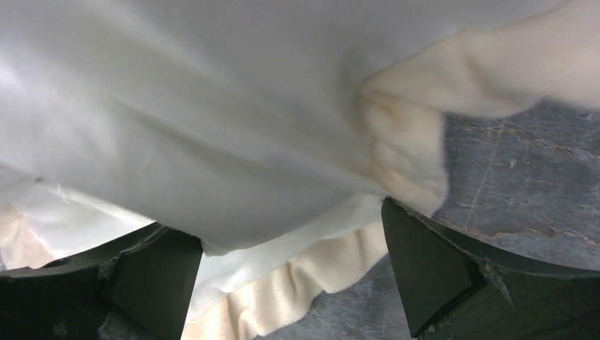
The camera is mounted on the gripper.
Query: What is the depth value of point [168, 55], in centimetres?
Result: 14.0 centimetres or so.
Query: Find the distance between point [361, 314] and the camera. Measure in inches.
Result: About 7.3 inches from the camera.
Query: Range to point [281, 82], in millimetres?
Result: Around 153 millimetres.
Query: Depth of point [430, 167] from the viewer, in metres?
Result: Roughly 0.170 metres from the viewpoint.
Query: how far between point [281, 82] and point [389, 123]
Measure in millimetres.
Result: Just about 63 millimetres.
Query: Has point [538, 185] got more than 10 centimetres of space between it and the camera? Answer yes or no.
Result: Yes
